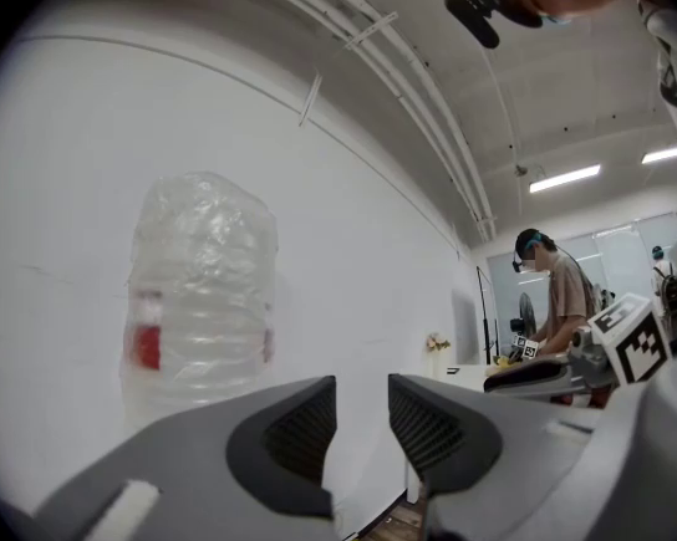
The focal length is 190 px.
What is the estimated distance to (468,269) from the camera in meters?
2.693

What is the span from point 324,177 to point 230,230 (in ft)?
2.274

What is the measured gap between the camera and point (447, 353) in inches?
43.51

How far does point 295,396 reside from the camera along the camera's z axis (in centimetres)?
8.1

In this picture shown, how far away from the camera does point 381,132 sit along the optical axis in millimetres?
1499

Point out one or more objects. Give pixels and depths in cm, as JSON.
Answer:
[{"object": "bottle", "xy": [202, 299], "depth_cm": 20.5}]

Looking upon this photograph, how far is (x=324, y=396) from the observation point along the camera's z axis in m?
0.093

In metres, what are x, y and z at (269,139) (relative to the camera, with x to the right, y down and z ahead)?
(-0.280, -0.521, 0.658)

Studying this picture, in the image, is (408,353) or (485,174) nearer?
(408,353)

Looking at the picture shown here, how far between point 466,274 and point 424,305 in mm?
1831

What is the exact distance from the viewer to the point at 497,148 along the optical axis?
213.1 cm

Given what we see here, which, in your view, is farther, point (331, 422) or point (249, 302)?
point (249, 302)

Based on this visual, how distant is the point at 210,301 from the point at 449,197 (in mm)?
3600

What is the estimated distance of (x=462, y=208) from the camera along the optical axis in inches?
118.54

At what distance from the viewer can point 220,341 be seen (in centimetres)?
20.9

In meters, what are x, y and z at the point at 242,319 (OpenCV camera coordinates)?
(-0.133, 0.065, 0.240)

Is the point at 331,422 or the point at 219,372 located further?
the point at 219,372

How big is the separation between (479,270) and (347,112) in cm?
193.6
